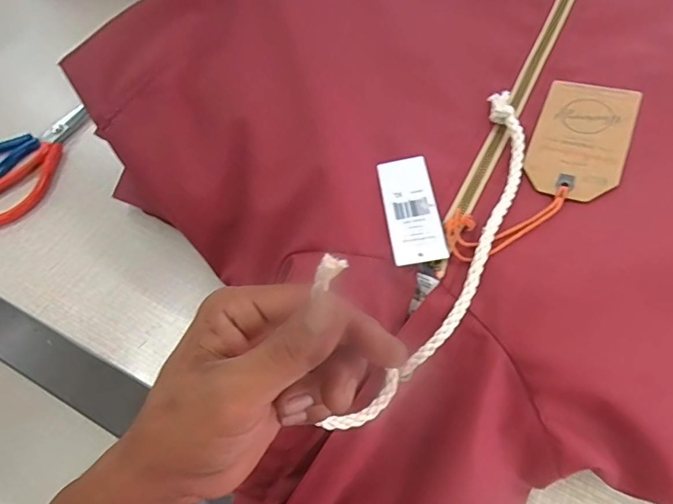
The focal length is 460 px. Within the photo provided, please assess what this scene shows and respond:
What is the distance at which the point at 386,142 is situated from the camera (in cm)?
32.6

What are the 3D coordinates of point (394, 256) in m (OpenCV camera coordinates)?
(0.035, 0.003, 0.283)

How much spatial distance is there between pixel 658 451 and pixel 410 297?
6.07 inches

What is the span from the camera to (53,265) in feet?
1.307

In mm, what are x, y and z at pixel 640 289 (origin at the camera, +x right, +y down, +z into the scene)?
(170, 21, 257)

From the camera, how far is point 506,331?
26.8 cm

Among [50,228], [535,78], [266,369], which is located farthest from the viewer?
[50,228]

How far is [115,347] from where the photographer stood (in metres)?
0.360

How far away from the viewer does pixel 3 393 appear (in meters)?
0.635

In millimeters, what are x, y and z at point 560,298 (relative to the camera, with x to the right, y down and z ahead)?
(129, 27, 265)

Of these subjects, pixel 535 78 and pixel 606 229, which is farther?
pixel 535 78

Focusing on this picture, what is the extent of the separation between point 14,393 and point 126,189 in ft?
1.412

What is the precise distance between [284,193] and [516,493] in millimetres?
242

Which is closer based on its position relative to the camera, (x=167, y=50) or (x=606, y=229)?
(x=606, y=229)

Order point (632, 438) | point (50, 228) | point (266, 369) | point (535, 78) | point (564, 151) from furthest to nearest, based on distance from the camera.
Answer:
point (50, 228)
point (535, 78)
point (564, 151)
point (632, 438)
point (266, 369)

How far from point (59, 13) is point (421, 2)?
0.454 meters

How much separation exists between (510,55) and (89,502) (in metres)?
0.385

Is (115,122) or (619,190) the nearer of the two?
(619,190)

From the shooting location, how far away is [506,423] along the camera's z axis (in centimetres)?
27.4

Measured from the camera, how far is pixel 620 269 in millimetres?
264

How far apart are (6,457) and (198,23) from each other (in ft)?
2.054

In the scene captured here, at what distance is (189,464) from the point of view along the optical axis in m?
0.186

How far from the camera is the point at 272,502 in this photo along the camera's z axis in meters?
0.302
